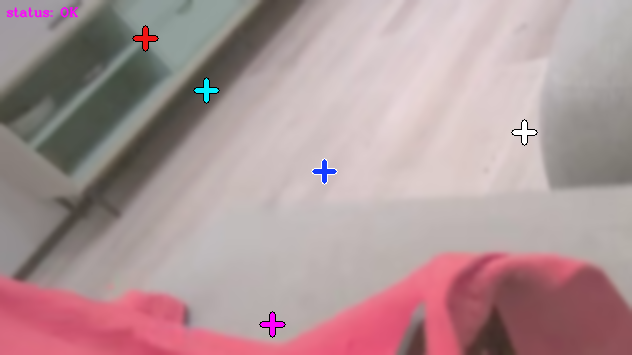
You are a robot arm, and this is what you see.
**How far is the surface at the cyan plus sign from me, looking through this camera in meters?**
2.63

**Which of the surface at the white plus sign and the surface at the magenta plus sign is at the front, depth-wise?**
surface at the magenta plus sign

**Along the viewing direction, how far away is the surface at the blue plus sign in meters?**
1.44

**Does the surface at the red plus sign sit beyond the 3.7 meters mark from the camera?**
no

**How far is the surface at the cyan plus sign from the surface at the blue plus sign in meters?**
1.32

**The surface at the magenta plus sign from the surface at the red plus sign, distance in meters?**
1.98

